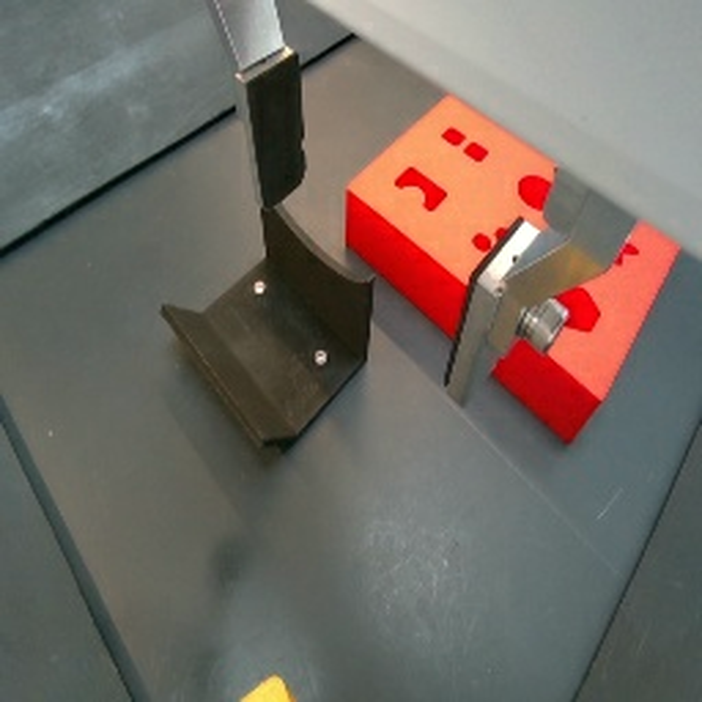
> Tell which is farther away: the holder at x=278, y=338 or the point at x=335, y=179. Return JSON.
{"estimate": "point at x=335, y=179"}
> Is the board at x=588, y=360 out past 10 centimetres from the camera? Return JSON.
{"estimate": true}
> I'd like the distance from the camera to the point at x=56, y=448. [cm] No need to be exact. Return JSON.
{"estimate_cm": 31}
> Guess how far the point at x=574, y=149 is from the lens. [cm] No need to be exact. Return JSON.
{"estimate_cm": 7}
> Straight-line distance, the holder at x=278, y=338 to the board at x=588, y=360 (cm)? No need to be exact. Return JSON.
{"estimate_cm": 23}
